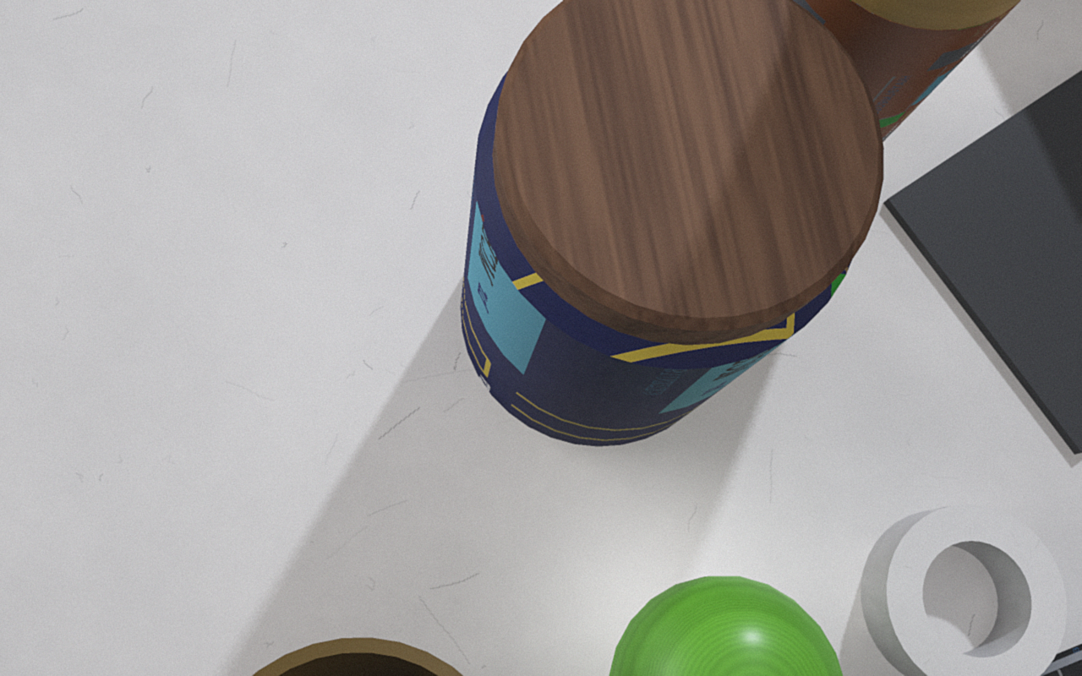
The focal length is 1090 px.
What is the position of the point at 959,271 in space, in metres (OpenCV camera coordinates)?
(0.133, -0.021, 0.346)

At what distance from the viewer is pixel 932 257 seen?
34.6 cm

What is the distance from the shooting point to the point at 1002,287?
1.135ft

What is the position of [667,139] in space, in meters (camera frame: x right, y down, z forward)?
(0.024, -0.038, 0.205)

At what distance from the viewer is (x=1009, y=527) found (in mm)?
312

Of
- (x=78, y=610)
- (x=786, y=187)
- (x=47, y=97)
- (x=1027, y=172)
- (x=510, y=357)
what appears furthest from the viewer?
(x=1027, y=172)

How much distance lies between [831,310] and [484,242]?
0.158 metres

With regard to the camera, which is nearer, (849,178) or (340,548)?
(849,178)

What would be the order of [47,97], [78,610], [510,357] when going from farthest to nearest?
1. [47,97]
2. [78,610]
3. [510,357]

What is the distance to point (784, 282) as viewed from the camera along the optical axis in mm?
201

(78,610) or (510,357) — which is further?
(78,610)

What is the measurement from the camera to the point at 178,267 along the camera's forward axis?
325 mm

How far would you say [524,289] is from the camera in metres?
0.215

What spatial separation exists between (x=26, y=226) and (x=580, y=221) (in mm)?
203

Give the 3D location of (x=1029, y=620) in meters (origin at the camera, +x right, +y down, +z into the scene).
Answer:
(0.137, 0.080, 0.306)

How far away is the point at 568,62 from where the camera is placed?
0.680 ft

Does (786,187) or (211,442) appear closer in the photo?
(786,187)

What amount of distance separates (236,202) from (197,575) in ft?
0.365

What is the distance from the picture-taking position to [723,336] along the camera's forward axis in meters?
0.205

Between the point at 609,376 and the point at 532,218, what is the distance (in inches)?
1.82

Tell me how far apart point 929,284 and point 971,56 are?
0.278 feet

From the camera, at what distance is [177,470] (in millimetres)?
311

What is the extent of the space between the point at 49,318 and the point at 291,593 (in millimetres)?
107
